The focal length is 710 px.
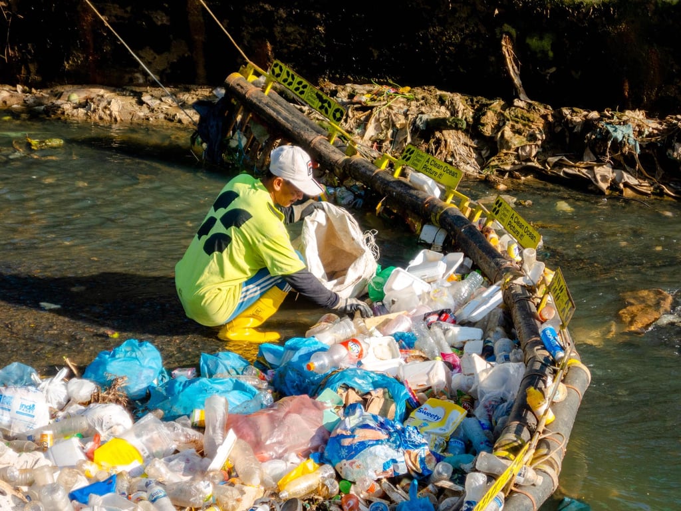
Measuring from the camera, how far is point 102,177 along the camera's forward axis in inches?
343

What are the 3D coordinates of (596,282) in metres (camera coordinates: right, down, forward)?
(2.36, 0.25, 6.58)

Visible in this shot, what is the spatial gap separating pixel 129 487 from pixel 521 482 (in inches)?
70.9

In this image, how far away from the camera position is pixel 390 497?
11.1ft

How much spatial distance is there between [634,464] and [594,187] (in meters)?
5.98

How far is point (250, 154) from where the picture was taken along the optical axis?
31.5ft

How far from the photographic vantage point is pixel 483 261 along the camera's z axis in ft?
19.0

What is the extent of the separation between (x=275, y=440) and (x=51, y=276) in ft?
10.2

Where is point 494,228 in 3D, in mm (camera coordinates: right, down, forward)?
(1467, -257, 6801)

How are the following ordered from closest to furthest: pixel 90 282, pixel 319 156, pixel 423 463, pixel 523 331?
pixel 423 463 → pixel 523 331 → pixel 90 282 → pixel 319 156

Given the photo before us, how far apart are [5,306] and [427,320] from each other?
10.2ft

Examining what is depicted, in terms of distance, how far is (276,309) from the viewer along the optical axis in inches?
205

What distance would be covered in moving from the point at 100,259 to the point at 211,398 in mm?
3032

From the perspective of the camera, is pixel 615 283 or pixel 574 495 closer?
pixel 574 495

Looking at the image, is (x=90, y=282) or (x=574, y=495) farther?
(x=90, y=282)

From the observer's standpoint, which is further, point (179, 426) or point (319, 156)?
point (319, 156)

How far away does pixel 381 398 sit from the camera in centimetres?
400

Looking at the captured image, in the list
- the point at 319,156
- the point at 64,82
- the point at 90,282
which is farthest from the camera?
the point at 64,82

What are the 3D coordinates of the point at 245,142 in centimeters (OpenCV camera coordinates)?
(-128, -152, 965)

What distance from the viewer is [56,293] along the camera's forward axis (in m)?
5.55

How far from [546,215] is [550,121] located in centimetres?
238

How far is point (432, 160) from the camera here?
22.4 feet

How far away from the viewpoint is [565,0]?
11.0 m
